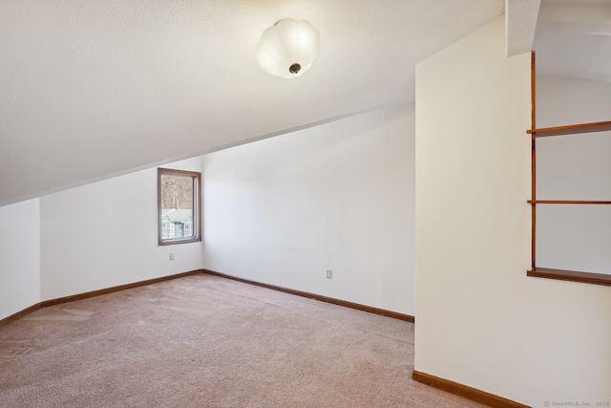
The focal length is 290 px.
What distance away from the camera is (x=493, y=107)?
1.95 m

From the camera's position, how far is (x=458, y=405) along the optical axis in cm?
195

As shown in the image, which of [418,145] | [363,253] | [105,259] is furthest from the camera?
[105,259]

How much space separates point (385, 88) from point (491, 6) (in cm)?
93

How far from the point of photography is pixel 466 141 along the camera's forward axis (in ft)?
6.72

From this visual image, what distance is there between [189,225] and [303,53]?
5022 millimetres

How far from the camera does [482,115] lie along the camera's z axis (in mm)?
1985

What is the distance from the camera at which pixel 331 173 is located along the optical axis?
4.00 meters

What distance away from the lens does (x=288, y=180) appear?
4.46m

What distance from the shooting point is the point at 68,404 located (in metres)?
1.97

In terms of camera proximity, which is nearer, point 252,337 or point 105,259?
point 252,337

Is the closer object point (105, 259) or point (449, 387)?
point (449, 387)

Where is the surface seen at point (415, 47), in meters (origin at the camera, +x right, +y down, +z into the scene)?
(0.77, -1.09, 2.04)

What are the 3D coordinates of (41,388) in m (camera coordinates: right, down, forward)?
(-1.93, 1.35, 2.14)

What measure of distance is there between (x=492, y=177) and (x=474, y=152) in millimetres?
207

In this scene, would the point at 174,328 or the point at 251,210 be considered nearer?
the point at 174,328

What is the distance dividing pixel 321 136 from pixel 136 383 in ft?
10.9

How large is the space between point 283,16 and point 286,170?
3004 millimetres

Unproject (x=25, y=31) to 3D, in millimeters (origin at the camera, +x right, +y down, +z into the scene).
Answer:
(-1149, -709, 1202)

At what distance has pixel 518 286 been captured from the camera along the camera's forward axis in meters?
1.86

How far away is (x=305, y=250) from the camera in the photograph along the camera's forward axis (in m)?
4.27

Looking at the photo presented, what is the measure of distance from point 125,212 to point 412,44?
463 centimetres

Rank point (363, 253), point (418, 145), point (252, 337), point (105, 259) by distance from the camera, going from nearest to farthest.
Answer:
point (418, 145)
point (252, 337)
point (363, 253)
point (105, 259)
